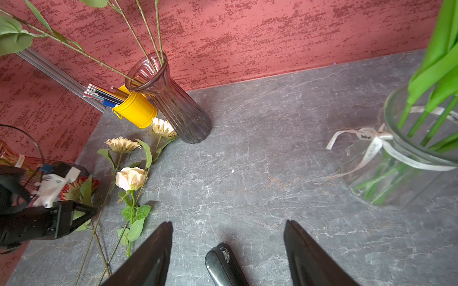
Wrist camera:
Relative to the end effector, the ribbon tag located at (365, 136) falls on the right.
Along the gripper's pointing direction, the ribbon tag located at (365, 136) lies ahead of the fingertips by 14 centimeters.
